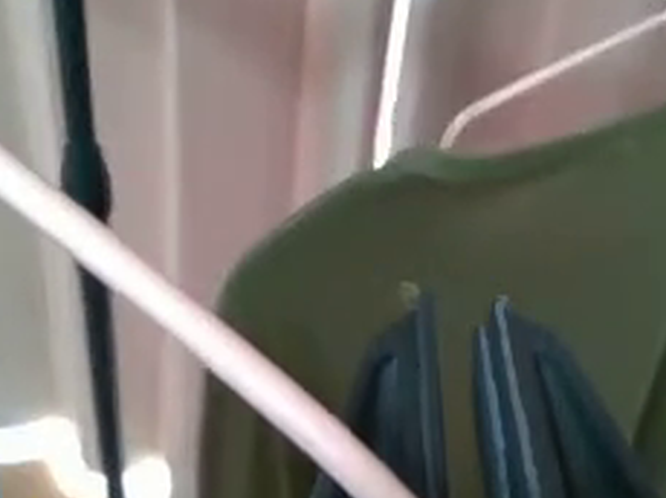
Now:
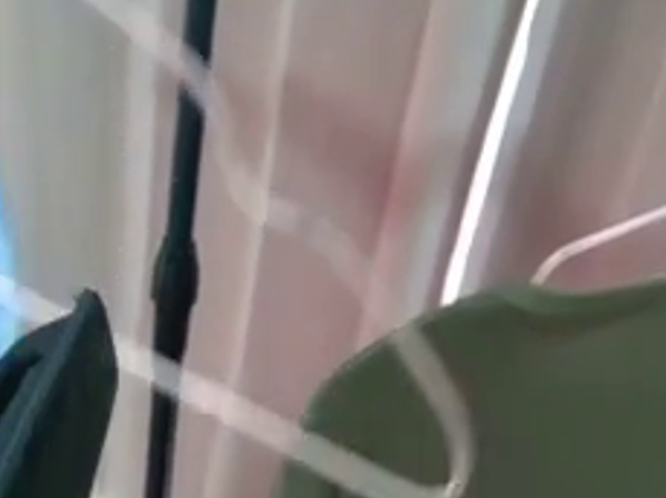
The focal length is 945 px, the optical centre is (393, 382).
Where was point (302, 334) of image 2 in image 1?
[233, 219]
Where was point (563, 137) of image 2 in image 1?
out of view
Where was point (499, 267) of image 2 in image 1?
[426, 129]
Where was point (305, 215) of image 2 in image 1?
[217, 89]
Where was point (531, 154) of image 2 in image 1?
[444, 6]
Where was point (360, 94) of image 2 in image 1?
out of view
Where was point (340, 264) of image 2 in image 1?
[261, 143]
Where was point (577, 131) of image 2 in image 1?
out of view
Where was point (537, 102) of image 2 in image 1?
out of view
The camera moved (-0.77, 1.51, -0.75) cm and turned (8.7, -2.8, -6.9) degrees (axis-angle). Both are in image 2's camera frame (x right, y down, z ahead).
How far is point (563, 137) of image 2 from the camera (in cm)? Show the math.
Match in image 1: out of view, so can't triangulate
Depth ~ 70.5 cm
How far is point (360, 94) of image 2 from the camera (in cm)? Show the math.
Match in image 1: out of view, so can't triangulate
Depth ~ 75.2 cm
